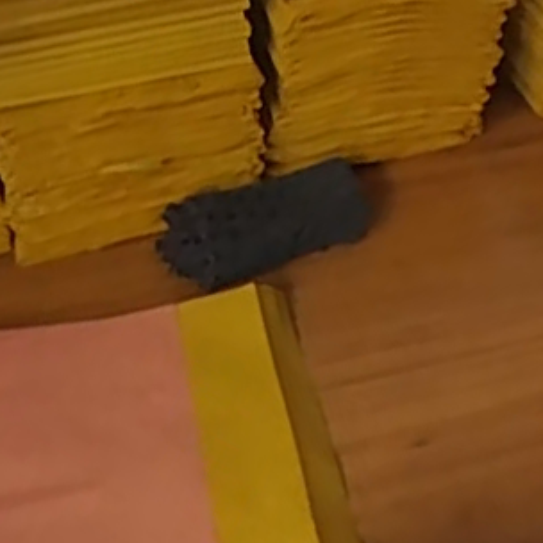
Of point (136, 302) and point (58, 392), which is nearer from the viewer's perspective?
point (58, 392)

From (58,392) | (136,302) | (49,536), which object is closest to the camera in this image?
(49,536)

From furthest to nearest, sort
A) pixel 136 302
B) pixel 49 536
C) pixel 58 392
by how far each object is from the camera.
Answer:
pixel 136 302 → pixel 58 392 → pixel 49 536

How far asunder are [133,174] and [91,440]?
6.12 inches

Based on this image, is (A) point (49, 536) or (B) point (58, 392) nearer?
(A) point (49, 536)

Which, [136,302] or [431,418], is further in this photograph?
[136,302]

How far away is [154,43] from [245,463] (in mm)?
219

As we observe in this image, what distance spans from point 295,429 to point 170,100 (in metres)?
0.184

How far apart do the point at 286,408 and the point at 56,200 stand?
0.590 ft

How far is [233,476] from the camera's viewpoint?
433mm

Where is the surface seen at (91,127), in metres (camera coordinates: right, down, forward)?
(-0.094, -0.076, 0.520)

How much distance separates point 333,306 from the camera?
1.691ft

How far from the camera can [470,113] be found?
585mm

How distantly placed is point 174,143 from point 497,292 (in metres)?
0.190

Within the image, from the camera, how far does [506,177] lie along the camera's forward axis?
0.582 meters

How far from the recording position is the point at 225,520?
41.9 centimetres

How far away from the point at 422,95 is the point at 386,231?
84mm

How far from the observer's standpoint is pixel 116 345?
488 mm

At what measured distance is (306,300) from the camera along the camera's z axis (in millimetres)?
518

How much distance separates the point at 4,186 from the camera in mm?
532

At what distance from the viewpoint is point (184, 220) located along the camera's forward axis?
531 mm

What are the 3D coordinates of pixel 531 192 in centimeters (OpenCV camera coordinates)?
(15.2, -4.6, 57.1)

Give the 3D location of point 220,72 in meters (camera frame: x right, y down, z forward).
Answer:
(-0.027, -0.107, 0.527)
